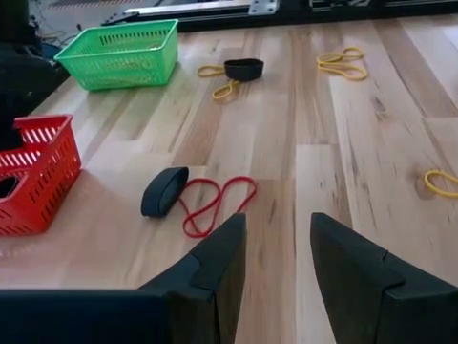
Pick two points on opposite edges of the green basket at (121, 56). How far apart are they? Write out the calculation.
Real size ≈ 15.5 cm
Edge pixels: (61, 62), (176, 51)
Apparent size = sqrt((176 - 61)^2 + (62 - 51)^2) = 116 px
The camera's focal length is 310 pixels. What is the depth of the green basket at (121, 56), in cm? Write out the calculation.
Depth = focal length * real size / apparent size = 310 * 15.5 / 116 = 41.4 cm
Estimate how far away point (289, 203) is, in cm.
26.4
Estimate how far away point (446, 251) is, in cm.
21.7
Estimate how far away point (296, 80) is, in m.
0.414
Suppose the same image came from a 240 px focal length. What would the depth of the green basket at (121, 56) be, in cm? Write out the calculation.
Depth = focal length * real size / apparent size = 240 * 15.5 / 116 = 32.1 cm
